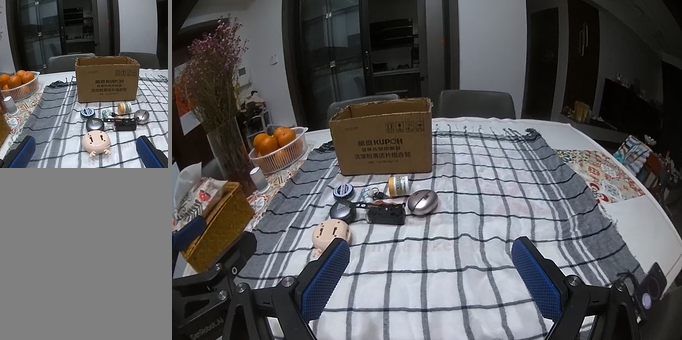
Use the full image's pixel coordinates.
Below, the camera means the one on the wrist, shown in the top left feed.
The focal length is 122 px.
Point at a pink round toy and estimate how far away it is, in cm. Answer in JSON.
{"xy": [96, 141], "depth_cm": 27.4}
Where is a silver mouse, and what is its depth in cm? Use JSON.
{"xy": [141, 117], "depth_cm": 34.4}
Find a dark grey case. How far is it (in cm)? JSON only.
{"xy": [95, 125], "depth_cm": 33.5}
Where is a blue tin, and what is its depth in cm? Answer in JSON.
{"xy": [87, 113], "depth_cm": 39.2}
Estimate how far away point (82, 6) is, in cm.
270.3
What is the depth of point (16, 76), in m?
0.496
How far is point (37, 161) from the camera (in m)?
0.263
